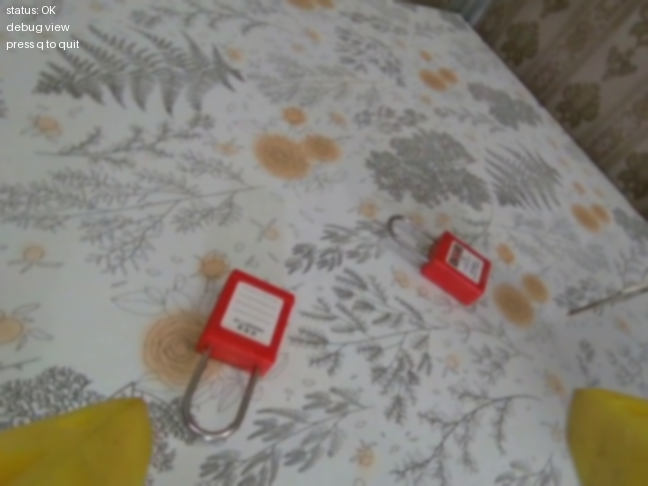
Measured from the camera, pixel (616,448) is 0.070 m away.
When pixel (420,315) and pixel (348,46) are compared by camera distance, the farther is pixel (348,46).
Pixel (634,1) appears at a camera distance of 0.597 m.
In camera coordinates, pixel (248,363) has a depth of 0.242 m.
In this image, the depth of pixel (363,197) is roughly 0.374 m.
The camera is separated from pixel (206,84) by 0.375 m.
